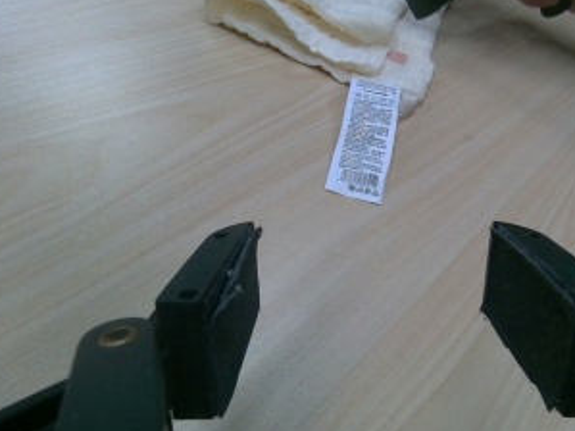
Q1. camera frame: the location of the white crinkled cloth at (354, 35) relative to the printed care label at (362, 156), as left/right, up/down, forward/back distances?
A. 0.1 cm left; 9.1 cm up; 6.2 cm forward
B. 0.1 cm left; 9.1 cm down; 6.2 cm forward
A1. A

Q2. Would the robot find the printed care label too wide for its fingers, which open to 5 cm?
A. No
B. Yes
A2. A

